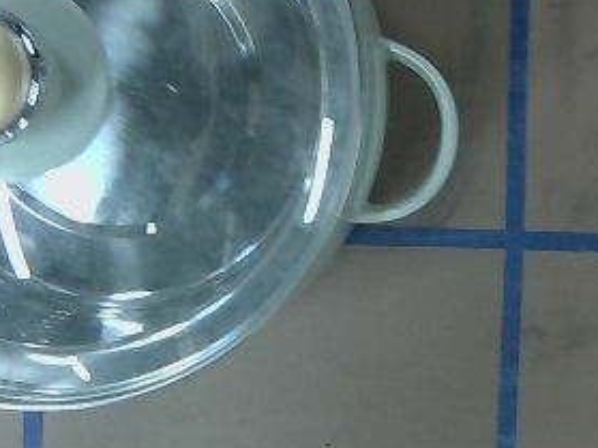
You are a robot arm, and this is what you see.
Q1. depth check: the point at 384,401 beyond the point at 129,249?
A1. yes

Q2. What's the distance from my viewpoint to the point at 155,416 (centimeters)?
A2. 53.3 cm

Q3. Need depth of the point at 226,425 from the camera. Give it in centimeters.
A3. 52.9 cm

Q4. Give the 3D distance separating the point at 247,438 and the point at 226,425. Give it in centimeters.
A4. 1.3 cm

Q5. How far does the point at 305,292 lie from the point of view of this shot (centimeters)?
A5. 51.6 cm

